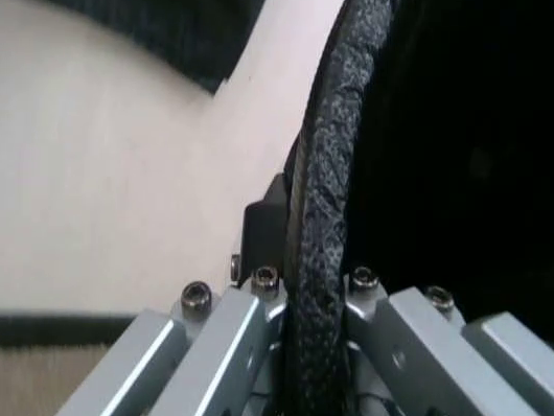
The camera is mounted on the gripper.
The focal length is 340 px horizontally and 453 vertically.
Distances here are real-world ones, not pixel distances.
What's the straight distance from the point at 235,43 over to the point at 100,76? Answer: approx. 0.184 m
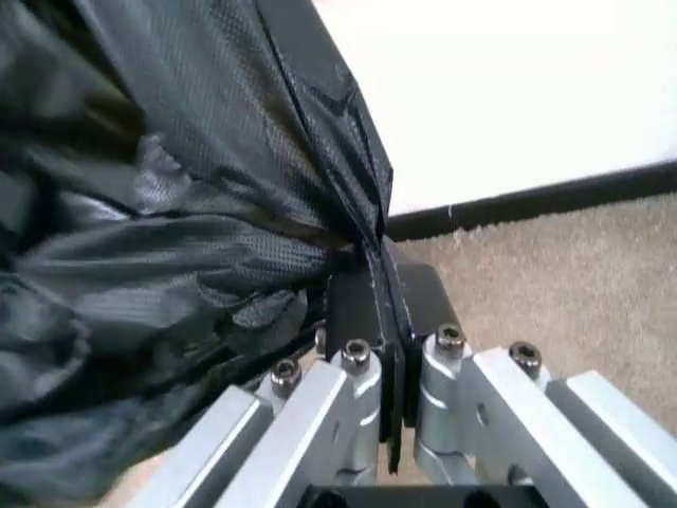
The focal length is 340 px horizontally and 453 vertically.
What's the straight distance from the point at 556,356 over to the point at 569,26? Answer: approx. 0.346 m
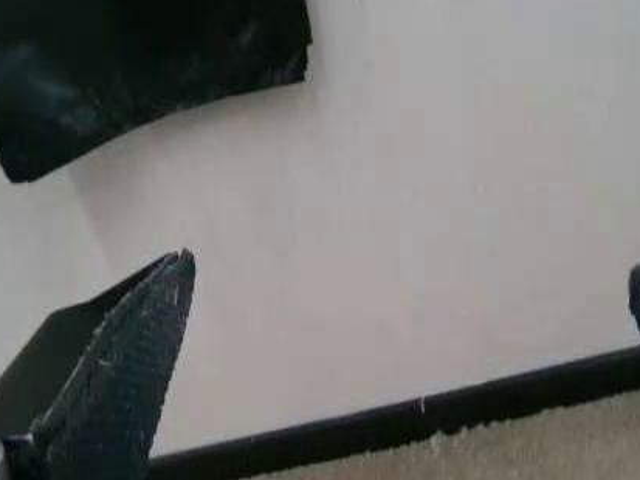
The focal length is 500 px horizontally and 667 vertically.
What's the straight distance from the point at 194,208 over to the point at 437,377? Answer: approx. 0.351 m
